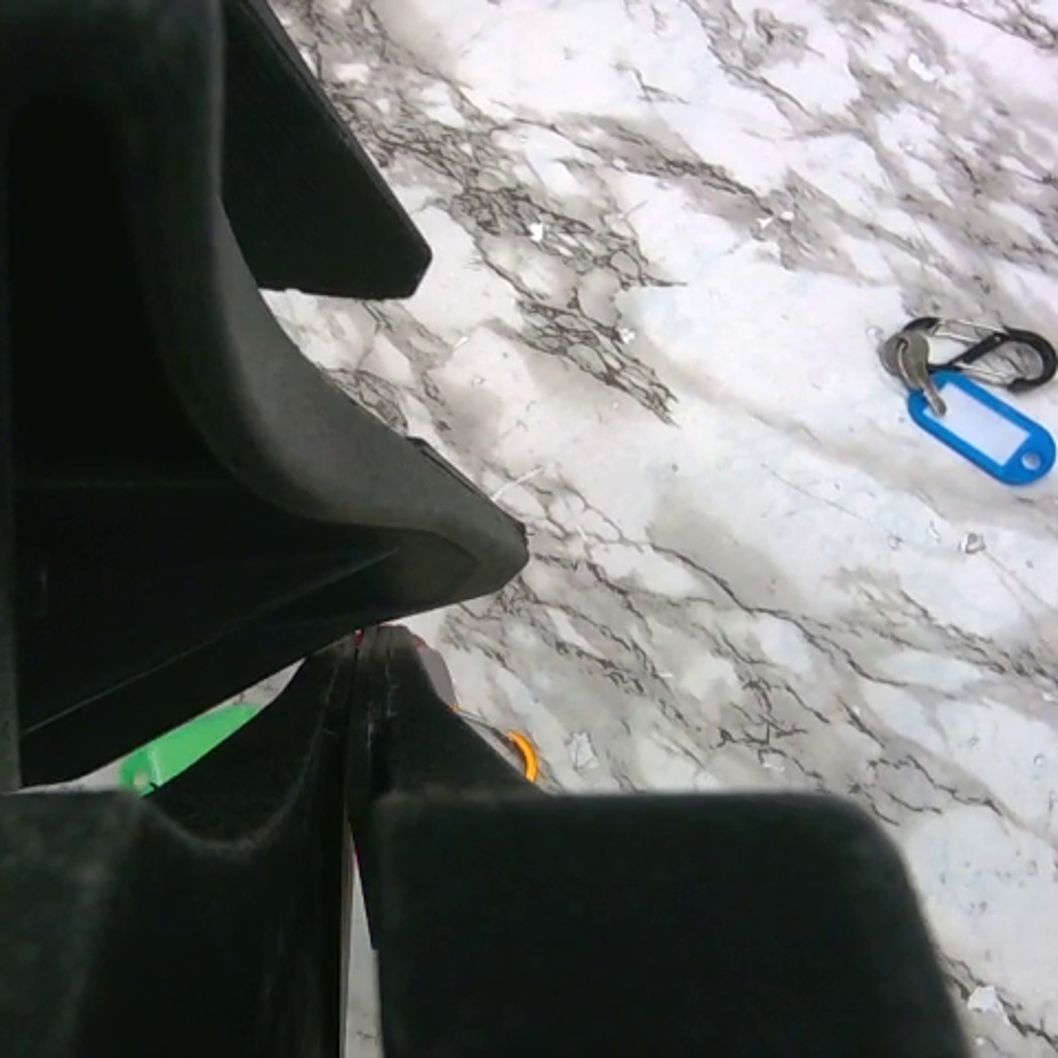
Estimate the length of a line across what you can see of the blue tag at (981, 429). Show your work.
Actual span ≈ 2.3 cm
Edges: (964, 455), (1001, 400)
Span in pixels = √((1001 − 964)² + (455 − 400)²) = 66 px
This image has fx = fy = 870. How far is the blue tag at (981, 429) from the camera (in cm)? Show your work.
Depth = focal length × actual span ÷ span in pixels = 870 × 2.3 ÷ 66 = 30.3 cm
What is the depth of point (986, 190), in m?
0.327
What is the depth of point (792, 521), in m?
0.282
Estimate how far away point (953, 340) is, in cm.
30.4
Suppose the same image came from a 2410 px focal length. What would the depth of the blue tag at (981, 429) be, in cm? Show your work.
Depth = focal length × actual span ÷ span in pixels = 2410 × 2.3 ÷ 66 = 84.0 cm
